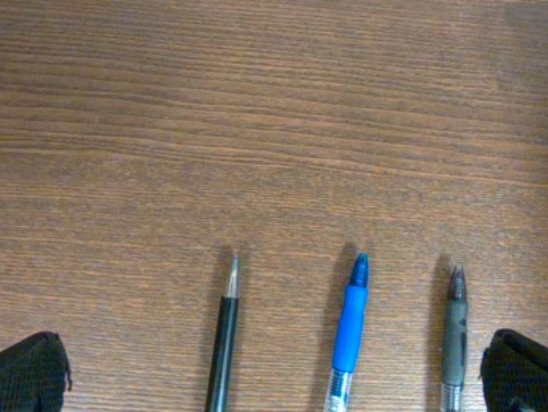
Operator: To back off from the blue pen seen at 350,327, should the gripper slide right or left?
Robot: left
Operator: On which side of the gripper does the glossy black plastic marker seen at 226,320 appear in the picture, right or left?
Robot: left
Operator: Would the fingertips stop short of the glossy black plastic marker seen at 226,320 with the gripper advancing 1.5 inches?
Robot: yes
